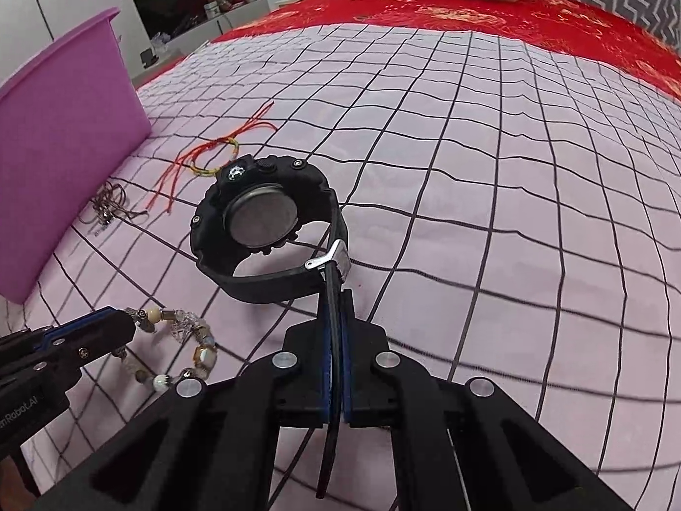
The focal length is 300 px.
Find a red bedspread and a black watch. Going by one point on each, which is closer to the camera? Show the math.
Red bedspread: at (438, 12), depth: about 53.8 cm
Black watch: at (256, 207), depth: about 13.0 cm
Depths: 13.0 < 53.8
Closer: black watch
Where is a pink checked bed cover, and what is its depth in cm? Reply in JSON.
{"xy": [533, 211], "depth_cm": 16.0}
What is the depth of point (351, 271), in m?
0.16
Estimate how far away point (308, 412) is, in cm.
6.3
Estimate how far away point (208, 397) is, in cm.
6.4
